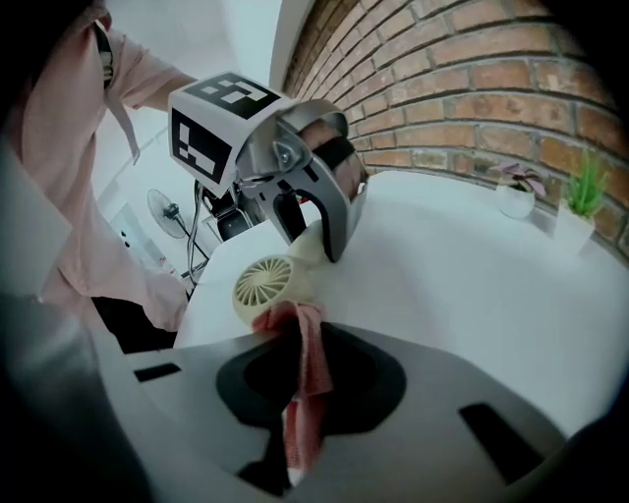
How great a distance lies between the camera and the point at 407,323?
9.5 centimetres

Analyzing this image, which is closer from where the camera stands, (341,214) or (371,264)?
(341,214)

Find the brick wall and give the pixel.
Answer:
(462, 88)

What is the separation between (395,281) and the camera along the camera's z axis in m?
0.128

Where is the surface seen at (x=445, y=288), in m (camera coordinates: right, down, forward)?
(0.114, 0.035, 0.101)

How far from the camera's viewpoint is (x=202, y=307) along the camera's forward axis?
0.192m

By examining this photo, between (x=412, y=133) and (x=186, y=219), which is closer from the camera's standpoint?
(x=412, y=133)

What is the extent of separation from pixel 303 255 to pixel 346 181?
0.081 metres

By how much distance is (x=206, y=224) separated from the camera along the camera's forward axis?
1680mm

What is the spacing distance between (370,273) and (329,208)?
0.262 ft

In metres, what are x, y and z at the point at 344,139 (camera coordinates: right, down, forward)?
(0.028, -0.098, 0.115)

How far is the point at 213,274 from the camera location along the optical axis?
0.262 metres

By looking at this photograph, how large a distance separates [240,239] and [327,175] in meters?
0.336

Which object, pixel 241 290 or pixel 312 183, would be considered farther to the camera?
pixel 241 290

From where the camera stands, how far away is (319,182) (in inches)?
4.07

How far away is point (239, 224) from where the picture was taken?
125.5 cm

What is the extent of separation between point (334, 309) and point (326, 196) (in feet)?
0.319

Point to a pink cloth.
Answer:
(303, 378)

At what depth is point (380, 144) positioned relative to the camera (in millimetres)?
406
